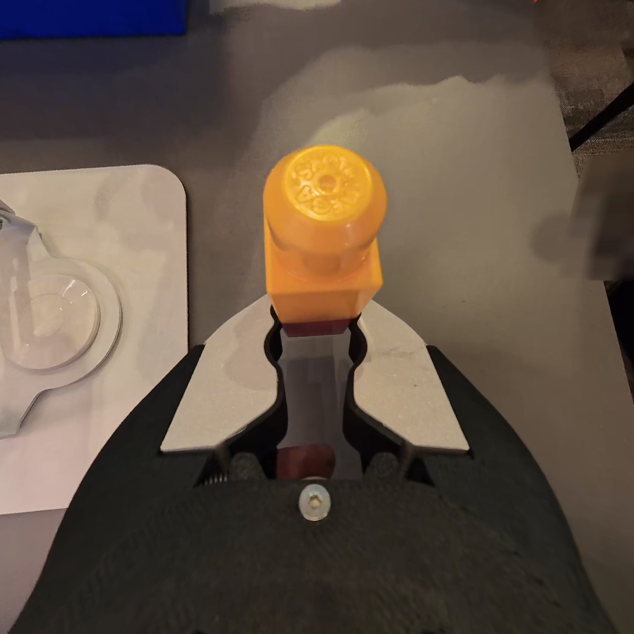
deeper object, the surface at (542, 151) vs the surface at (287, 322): the surface at (542, 151)
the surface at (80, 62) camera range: 21.4 cm
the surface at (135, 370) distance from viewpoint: 17.4 cm
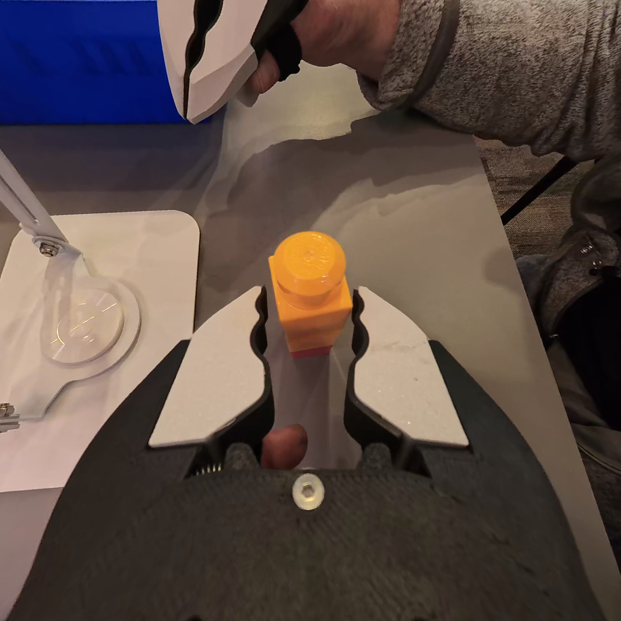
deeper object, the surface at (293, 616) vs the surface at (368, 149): the surface at (368, 149)
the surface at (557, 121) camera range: 27.6 cm
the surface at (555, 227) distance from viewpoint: 120.2 cm
